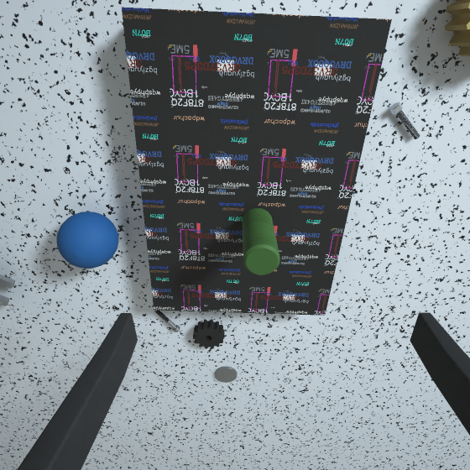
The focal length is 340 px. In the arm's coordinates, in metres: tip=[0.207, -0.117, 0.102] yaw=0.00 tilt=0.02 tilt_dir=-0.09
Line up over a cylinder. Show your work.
Cylinder: at (259, 242)
Where the gripper would land: (255, 196)
Gap right in the picture: about 0.000 m
Gap up in the picture: about -0.008 m
Picture right, in the arm's axes = (cos(yaw), sin(yaw)) = (cos(0.00), sin(0.00)) = (1.000, 0.000)
Picture up, in the arm's axes = (-sin(yaw), cos(yaw)) = (0.000, 1.000)
Move = gap right * picture right + gap up * picture up = 0.000 * (1.000, 0.000) + (-0.008) * (0.000, 1.000) = (0.000, -0.008) m
Goal = tip + move = (0.207, -0.117) + (0.000, -0.008) = (0.207, -0.125) m
Distance to move = sqrt(0.000^2 + (-0.008)^2) = 0.008 m
Lined up before the move (within 0.02 m)? 0.008 < 0.02, so yes
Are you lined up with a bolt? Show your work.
Bolt: at (404, 119)
Where the gripper would land: (255, 196)
Gap right in the picture: about 0.096 m
Gap up in the picture: about 0.044 m
Picture right, in the arm's axes = (cos(yaw), sin(yaw)) = (cos(0.00), sin(0.00)) = (1.000, 0.000)
Picture up, in the arm's axes = (-sin(yaw), cos(yaw)) = (0.000, 1.000)
Move = gap right * picture right + gap up * picture up = 0.096 * (1.000, 0.000) + 0.044 * (0.000, 1.000) = (0.096, 0.044) m
Goal = tip + move = (0.207, -0.117) + (0.096, 0.044) = (0.303, -0.073) m
Distance to move = sqrt(0.096^2 + 0.044^2) = 0.106 m
Lined up (within 0.02 m)? 0.106 >= 0.02, so no
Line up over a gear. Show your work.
Gear: at (208, 334)
Where the gripper would land: (255, 196)
Gap right in the picture: about -0.042 m
Gap up in the picture: about -0.141 m
Picture right, in the arm's axes = (cos(yaw), sin(yaw)) = (cos(0.00), sin(0.00)) = (1.000, 0.000)
Picture up, in the arm's axes = (-sin(yaw), cos(yaw)) = (0.000, 1.000)
Move = gap right * picture right + gap up * picture up = -0.042 * (1.000, 0.000) + (-0.141) * (0.000, 1.000) = (-0.042, -0.141) m
Goal = tip + move = (0.207, -0.117) + (-0.042, -0.141) = (0.165, -0.258) m
Distance to move = sqrt((-0.042)^2 + (-0.141)^2) = 0.147 m
Lined up before the move (within 0.02 m)? 0.147 >= 0.02, so no
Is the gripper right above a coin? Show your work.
Coin: at (226, 374)
Where the gripper would land: (255, 196)
Gap right in the picture: about -0.028 m
Gap up in the picture: about -0.206 m
Picture right, in the arm's axes = (cos(yaw), sin(yaw)) = (cos(0.00), sin(0.00)) = (1.000, 0.000)
Picture up, in the arm's axes = (-sin(yaw), cos(yaw)) = (0.000, 1.000)
Move = gap right * picture right + gap up * picture up = -0.028 * (1.000, 0.000) + (-0.206) * (0.000, 1.000) = (-0.028, -0.206) m
Goal = tip + move = (0.207, -0.117) + (-0.028, -0.206) = (0.179, -0.323) m
Distance to move = sqrt((-0.028)^2 + (-0.206)^2) = 0.208 m
Lined up (within 0.02 m)? 0.208 >= 0.02, so no
